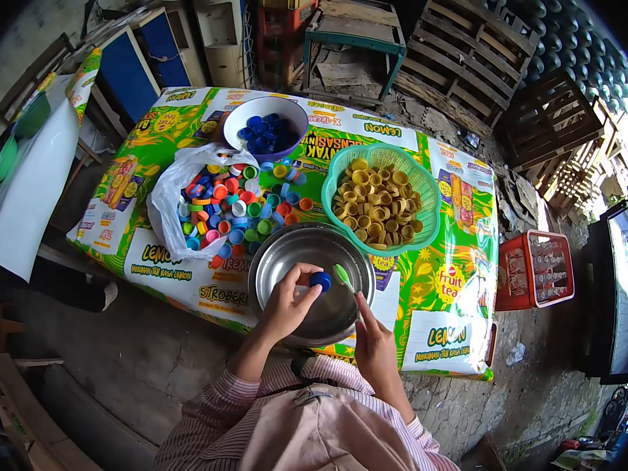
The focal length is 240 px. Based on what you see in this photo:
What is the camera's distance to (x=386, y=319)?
47.7 centimetres

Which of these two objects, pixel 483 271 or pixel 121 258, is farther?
pixel 483 271

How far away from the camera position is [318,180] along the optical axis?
579 millimetres

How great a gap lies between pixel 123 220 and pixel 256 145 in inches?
16.43

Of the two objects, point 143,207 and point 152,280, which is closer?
point 152,280

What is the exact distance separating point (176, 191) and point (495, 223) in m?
0.872

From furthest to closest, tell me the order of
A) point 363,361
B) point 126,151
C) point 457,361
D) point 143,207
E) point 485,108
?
point 485,108
point 126,151
point 143,207
point 457,361
point 363,361

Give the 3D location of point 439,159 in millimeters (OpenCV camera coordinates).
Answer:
(377, -232, 634)

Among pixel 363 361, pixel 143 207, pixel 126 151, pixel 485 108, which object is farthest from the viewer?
pixel 485 108

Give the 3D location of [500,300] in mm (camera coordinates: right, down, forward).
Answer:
(710, 233, 687)

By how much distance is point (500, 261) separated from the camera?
72.6 cm

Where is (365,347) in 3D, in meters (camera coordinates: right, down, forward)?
(0.076, 0.161, 0.317)

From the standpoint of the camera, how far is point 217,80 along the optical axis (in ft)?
5.393

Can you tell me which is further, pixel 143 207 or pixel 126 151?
pixel 126 151

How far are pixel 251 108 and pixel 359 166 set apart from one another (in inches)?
12.88

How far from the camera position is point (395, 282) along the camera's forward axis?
50.5 cm

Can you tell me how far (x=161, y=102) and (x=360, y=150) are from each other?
749 mm

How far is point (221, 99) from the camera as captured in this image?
2.184 ft

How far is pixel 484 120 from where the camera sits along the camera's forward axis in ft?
5.482

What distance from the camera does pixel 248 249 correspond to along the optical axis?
50.3 centimetres

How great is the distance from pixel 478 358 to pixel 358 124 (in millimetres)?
726

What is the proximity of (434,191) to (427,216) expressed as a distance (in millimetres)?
61

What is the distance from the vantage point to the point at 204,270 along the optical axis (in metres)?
0.486
